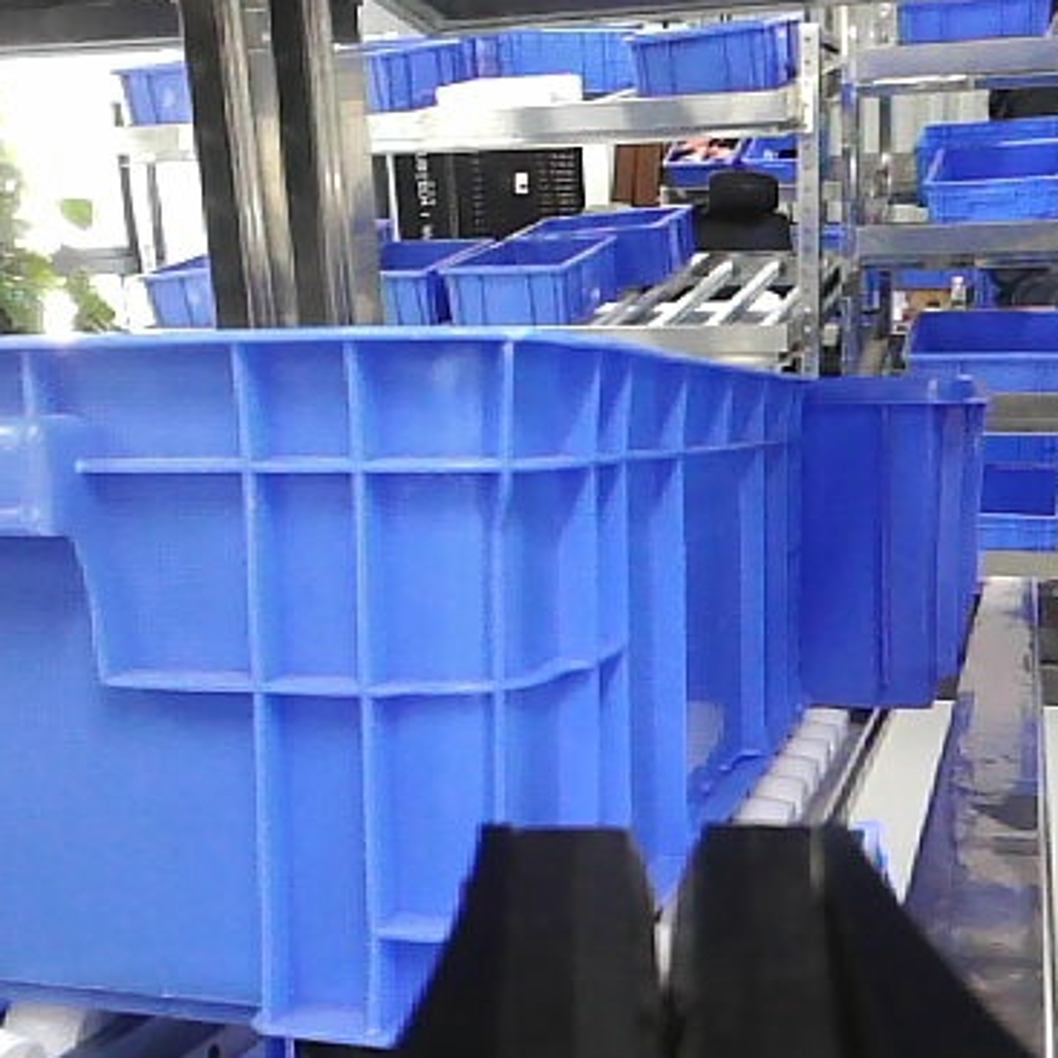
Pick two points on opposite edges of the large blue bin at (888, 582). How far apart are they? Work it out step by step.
Real size ≈ 16.9 cm
Opposite edges: (885, 703), (894, 377)
Size in pixels = √((894 − 885)² + (703 − 377)²) = 326 px
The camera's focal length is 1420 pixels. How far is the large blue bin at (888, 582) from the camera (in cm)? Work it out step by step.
Distance from the camera = focal length × real size / size in pixels = 1420 × 16.9 / 326 = 73.6 cm
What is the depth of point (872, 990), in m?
0.089
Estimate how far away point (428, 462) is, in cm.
32.2
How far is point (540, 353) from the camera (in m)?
0.330
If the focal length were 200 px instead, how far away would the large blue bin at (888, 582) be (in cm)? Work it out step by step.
Distance from the camera = focal length × real size / size in pixels = 200 × 16.9 / 326 = 10.4 cm
